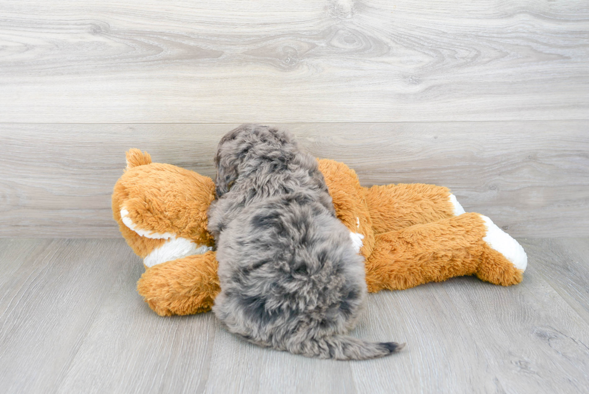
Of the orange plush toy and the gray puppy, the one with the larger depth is the orange plush toy.
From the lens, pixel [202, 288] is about 30.1 in away.
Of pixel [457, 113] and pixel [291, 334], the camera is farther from pixel [457, 113].
